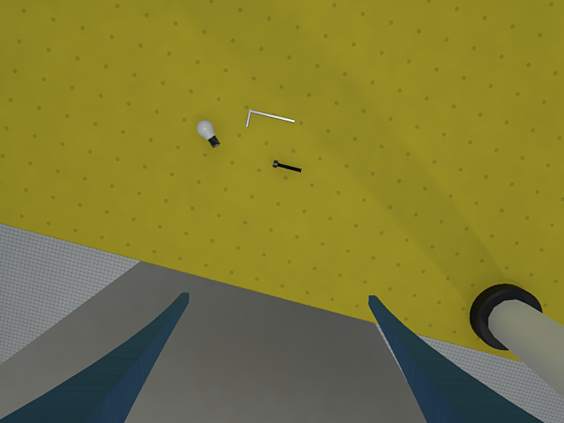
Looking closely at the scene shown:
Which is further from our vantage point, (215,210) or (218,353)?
(218,353)

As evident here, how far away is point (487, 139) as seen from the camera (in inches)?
17.18

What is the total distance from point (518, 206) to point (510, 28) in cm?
22.3

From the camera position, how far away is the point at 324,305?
0.472 metres

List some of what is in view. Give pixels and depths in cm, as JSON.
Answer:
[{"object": "hex key", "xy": [266, 115], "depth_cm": 42.8}, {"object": "bolt", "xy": [285, 166], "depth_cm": 43.6}, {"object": "bulb", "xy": [207, 132], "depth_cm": 41.7}]

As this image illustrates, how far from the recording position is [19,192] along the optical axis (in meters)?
0.447

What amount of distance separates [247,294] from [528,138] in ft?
3.340

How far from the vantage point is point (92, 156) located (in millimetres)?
439

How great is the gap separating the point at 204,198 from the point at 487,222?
380mm

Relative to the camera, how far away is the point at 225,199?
44.9cm

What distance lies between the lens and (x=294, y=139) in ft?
1.431

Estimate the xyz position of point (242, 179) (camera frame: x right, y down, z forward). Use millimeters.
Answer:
(-52, -42, 444)

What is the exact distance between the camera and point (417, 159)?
1.445ft

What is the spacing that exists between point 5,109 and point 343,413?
84.4cm

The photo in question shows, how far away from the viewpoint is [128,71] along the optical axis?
423 millimetres

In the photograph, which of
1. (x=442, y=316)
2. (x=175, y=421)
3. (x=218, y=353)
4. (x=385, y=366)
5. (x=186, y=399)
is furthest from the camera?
(x=385, y=366)

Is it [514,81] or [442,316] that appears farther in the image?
[442,316]

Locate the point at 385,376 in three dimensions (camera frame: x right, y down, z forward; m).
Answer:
(0.297, 0.475, 0.974)
